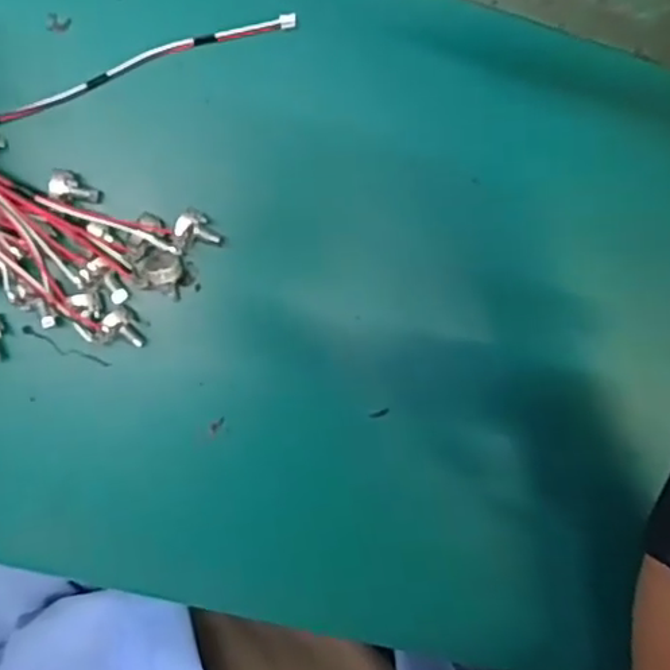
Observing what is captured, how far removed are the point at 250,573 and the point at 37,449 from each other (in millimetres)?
123

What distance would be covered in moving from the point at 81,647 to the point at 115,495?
0.10 meters

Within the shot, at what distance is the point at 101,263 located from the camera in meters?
0.32

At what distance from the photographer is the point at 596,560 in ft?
1.24

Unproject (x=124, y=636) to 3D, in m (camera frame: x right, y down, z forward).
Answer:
(-0.112, 0.161, 0.397)

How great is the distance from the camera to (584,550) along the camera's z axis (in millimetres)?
380

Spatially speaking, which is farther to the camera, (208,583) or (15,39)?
(208,583)

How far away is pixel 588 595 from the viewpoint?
38.1cm

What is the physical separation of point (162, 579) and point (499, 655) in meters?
0.18

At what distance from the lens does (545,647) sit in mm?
386

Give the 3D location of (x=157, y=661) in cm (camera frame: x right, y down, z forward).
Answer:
(-9.2, 16.8, 38.4)

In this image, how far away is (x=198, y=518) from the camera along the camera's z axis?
377 mm

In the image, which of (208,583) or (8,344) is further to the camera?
(208,583)

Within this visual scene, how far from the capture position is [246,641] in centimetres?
43.5

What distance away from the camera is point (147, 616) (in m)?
0.40

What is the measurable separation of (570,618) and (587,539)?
0.135 feet

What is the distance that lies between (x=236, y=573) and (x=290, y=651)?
0.08m

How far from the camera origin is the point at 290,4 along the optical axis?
0.35 metres

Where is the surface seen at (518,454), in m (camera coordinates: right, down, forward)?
(0.092, 0.061, 0.386)

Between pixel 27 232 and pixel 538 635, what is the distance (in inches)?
12.28
